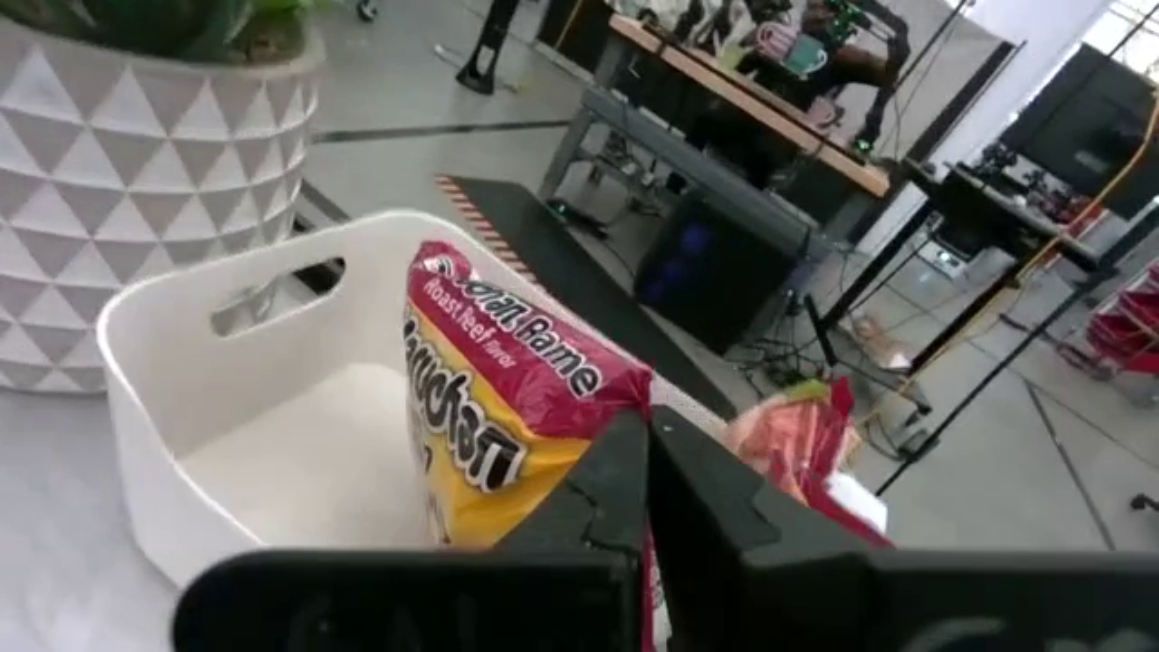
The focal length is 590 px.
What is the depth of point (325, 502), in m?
0.209
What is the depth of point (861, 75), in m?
2.191
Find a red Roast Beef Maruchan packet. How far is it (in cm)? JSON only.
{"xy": [520, 386], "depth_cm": 12.1}
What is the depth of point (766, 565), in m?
0.053
